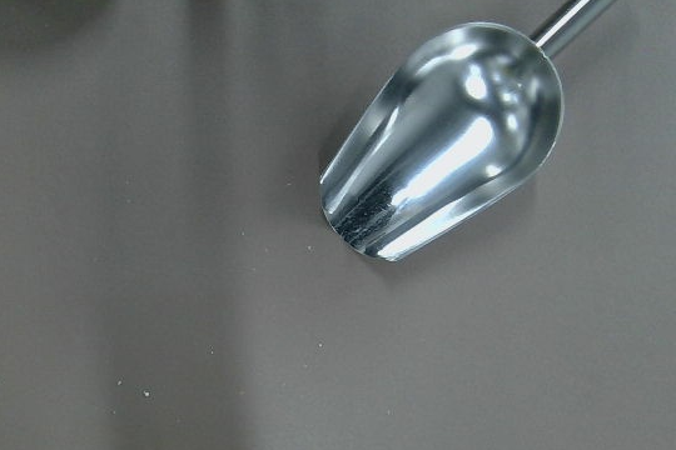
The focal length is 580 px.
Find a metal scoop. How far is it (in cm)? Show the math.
Position in the image: (460, 126)
Edges: (416, 51), (535, 171)
Span in pixels = √((535 - 416)² + (171 - 51)²) = 169 px
True span ≈ 9.7 cm
Depth = focal length · true span / span in pixels = 580 · 9.7 / 169 = 33.3 cm
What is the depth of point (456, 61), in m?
0.33
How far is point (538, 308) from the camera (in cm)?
36.1
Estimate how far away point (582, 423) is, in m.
0.36
